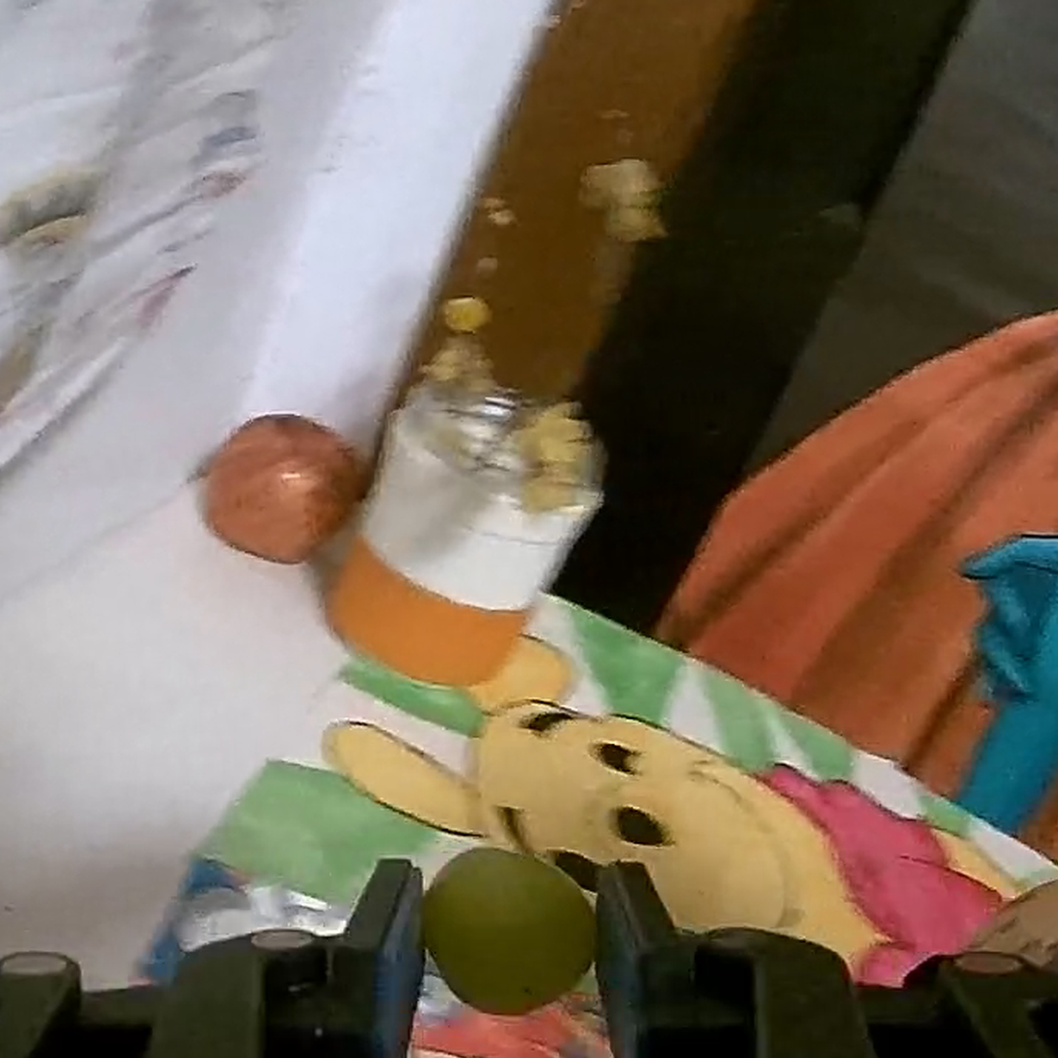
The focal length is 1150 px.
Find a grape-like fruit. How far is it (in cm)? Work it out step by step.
Location: (507, 930)
Opposite edges: (469, 1006), (543, 859)
Apparent span = √((543 - 469)² + (1006 - 859)²) = 165 px
True span ≈ 2.2 cm
Distance from the camera = focal length · true span / apparent span = 1150 · 2.2 / 165 = 15.3 cm
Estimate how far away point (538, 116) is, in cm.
46.1
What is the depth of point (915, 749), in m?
0.751
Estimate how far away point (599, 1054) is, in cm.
30.9
